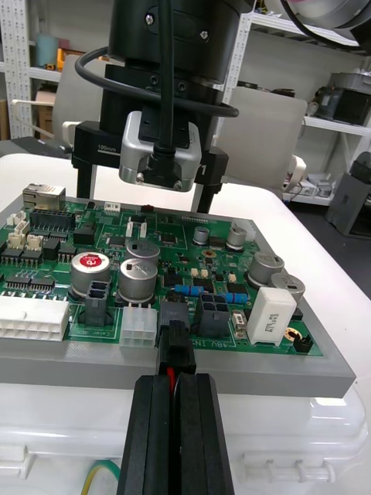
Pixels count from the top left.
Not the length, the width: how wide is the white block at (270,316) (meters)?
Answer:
To grasp the white block at (270,316), the gripper must open about 0.016 meters.
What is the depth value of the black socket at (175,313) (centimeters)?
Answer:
The camera sees the black socket at (175,313) at a depth of 12.8 centimeters.
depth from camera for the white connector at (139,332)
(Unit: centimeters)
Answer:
The white connector at (139,332) is at a depth of 12.0 centimeters.
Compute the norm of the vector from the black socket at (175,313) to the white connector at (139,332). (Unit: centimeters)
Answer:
Taking depth into account, the black socket at (175,313) and the white connector at (139,332) are 1.7 centimeters apart.
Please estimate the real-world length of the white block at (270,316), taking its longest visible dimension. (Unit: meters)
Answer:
Based on the photo, the length of the white block at (270,316) is estimated at 0.025 meters.
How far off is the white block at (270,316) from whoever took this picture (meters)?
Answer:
From the viewpoint of this photo, the white block at (270,316) is 0.127 meters away.
